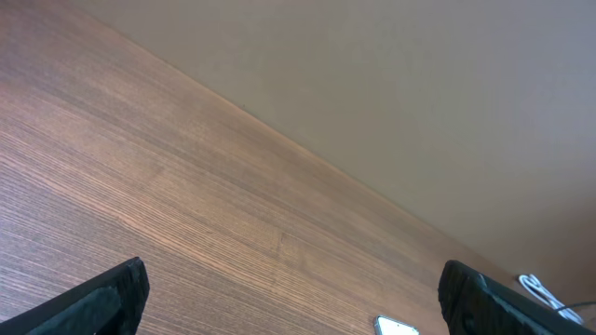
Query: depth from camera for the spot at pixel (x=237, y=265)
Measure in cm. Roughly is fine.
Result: Maybe 31cm.
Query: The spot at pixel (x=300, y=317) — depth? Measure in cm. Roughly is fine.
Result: 31cm or so.
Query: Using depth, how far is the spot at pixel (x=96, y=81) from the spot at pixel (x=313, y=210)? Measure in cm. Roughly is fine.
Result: I'd say 36cm.
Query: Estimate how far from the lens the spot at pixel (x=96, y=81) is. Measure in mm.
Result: Somewhere near 404mm.
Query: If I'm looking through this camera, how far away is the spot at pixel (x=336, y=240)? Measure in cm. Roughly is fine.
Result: I'd estimate 45cm.
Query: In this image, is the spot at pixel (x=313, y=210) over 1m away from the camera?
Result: no
